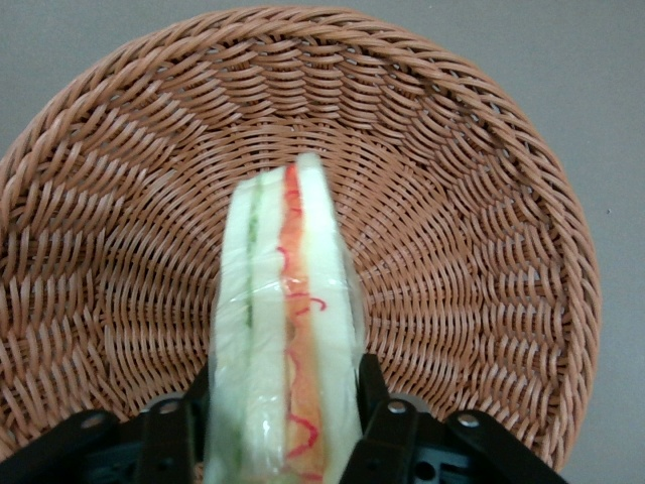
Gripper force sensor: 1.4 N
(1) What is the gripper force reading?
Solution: The gripper force sensor reads 1.4 N.
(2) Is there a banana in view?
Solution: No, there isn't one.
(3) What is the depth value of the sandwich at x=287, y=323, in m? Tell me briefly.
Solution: Roughly 0.138 m.
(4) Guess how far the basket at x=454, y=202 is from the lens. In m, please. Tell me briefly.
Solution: About 0.220 m from the camera.
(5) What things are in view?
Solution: A wrapped sandwich, a woven basket, black gripper fingers and a grey surface.
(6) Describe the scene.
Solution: A black gripper holds a sandwich in clear plastic wrap over a round, brown woven basket. The sandwich has pale bread with green and orange-red filling. The basket rests on a plain grey surface.
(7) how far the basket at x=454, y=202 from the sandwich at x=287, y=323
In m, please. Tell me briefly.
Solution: That's roughly 0.130 m.
